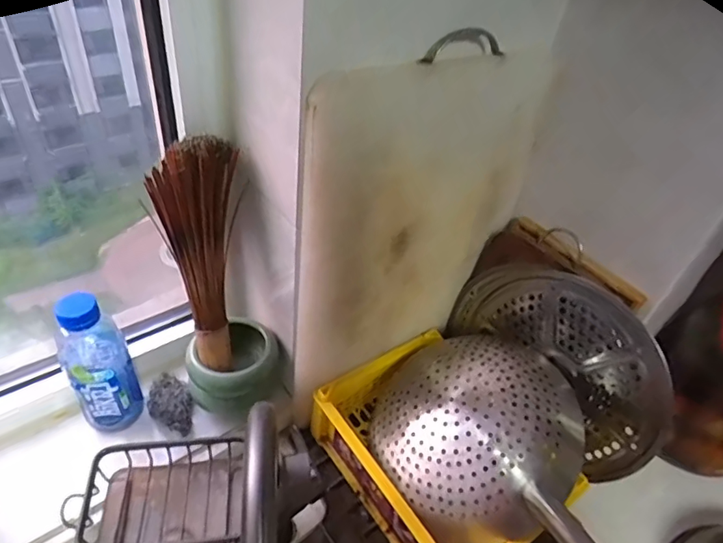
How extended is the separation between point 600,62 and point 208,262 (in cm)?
48.3

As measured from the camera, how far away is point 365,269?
1.940 feet

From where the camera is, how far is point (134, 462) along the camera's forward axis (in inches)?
22.01

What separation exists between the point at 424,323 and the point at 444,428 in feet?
0.641

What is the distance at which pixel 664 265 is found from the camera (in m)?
0.713

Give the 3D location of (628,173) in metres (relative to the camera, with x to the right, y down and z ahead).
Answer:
(0.319, -0.117, 0.597)

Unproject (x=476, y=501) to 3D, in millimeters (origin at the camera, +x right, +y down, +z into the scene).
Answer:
(125, 251, 544)

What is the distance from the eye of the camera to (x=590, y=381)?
0.635m

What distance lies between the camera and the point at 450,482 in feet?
1.808

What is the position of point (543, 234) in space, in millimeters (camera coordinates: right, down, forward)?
(242, -50, 661)

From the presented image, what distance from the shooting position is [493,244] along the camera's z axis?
705mm

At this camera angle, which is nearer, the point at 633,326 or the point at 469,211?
the point at 633,326

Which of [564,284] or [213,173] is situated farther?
[564,284]

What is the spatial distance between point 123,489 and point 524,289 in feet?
1.771

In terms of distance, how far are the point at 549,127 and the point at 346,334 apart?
41.9 centimetres

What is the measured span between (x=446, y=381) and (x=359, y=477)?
0.182 meters

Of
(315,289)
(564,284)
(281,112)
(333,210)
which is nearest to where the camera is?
(281,112)

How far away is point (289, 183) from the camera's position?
0.489m

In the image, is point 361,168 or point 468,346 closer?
point 361,168

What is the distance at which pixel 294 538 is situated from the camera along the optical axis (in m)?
0.632

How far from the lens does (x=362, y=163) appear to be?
48.2 cm

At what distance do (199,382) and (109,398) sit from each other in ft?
0.335

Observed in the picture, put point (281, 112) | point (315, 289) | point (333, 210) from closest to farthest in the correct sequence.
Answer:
point (281, 112) < point (333, 210) < point (315, 289)
